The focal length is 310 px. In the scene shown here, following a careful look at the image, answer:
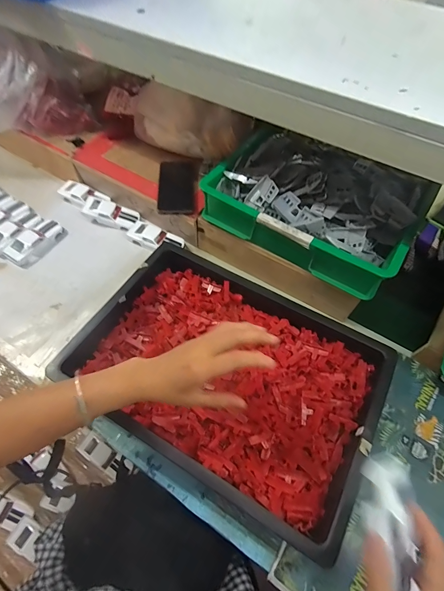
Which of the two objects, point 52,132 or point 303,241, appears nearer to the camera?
point 303,241

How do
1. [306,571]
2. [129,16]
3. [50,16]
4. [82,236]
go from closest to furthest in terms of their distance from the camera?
[306,571] < [129,16] < [50,16] < [82,236]

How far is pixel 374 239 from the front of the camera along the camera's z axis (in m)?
0.567

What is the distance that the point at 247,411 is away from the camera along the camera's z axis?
462 mm

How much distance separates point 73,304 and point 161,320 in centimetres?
19.9

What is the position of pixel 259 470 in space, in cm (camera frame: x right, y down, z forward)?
(5.2, 24.4, 41.9)

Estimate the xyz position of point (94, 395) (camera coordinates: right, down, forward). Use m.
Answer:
(-0.145, 0.114, 0.342)

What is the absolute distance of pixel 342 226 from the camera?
1.798 ft

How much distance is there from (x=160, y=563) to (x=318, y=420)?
1.034 ft

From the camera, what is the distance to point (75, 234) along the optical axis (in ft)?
2.338

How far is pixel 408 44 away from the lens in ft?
1.527

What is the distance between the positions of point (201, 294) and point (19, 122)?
611 mm

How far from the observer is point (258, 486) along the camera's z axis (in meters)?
0.408

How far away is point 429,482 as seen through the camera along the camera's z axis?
46.7 cm

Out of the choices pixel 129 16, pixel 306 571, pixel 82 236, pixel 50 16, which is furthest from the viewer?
pixel 82 236

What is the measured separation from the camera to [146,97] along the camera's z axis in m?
0.706

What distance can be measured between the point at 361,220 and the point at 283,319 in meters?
0.214

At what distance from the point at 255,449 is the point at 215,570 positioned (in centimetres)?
20.7

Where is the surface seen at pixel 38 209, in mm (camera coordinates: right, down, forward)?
(-475, -222, 794)

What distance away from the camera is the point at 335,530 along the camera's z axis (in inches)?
13.88

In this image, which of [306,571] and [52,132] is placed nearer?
[306,571]

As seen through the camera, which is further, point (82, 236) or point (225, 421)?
point (82, 236)

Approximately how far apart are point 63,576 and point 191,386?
0.353m
